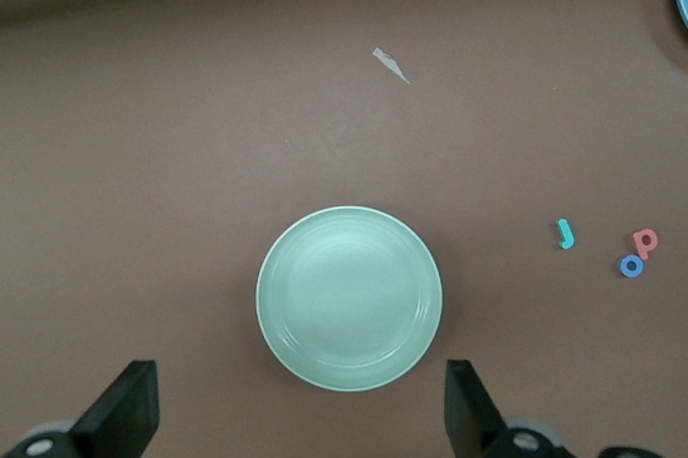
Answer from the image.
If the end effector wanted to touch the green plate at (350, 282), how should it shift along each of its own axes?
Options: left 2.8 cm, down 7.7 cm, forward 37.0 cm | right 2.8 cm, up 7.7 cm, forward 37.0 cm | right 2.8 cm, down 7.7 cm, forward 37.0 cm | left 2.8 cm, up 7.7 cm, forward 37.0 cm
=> right 2.8 cm, down 7.7 cm, forward 37.0 cm
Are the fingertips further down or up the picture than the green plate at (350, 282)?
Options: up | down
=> down
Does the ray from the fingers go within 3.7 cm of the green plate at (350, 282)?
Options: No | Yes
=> No
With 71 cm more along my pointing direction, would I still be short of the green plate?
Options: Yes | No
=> No
